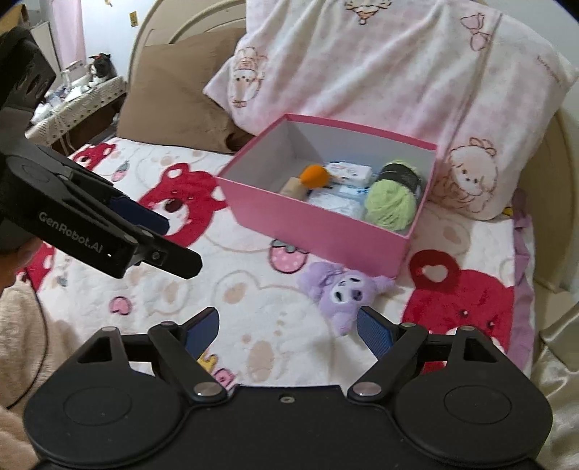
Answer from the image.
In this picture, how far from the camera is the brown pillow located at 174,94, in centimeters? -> 58.9
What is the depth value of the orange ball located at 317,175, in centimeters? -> 41.6
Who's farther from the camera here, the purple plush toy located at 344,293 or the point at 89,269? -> point at 89,269
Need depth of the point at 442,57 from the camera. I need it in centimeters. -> 27.5
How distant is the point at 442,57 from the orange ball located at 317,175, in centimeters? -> 29.0
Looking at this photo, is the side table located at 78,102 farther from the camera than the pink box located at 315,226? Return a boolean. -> True
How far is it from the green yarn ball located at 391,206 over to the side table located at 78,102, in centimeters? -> 159.2
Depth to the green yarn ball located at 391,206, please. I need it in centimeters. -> 35.0
